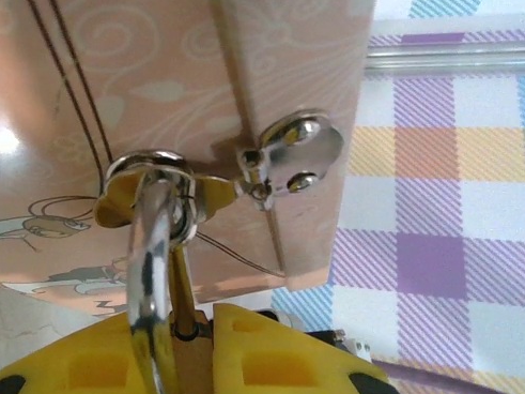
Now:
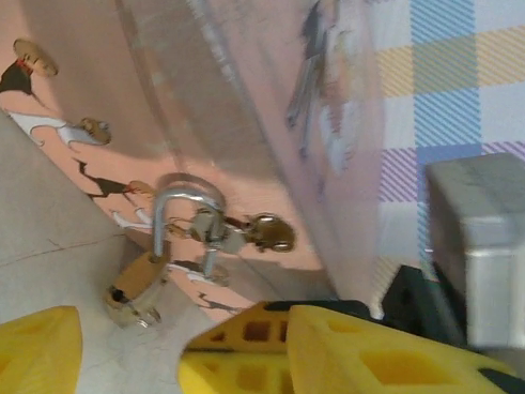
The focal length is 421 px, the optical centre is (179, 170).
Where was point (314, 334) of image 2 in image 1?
on the gripper
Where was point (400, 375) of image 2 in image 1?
on the gripper
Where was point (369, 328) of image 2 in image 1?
on the gripper
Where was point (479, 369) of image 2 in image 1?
on the gripper
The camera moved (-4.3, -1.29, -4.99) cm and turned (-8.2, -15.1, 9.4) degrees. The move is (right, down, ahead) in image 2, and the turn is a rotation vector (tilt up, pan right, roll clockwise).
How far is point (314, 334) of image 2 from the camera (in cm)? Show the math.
Match in image 1: it moves with the camera, so can't triangulate
Depth ~ 7.6 cm
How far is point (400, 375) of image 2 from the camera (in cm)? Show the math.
Match in image 1: it moves with the camera, so can't triangulate
Depth ~ 7.2 cm
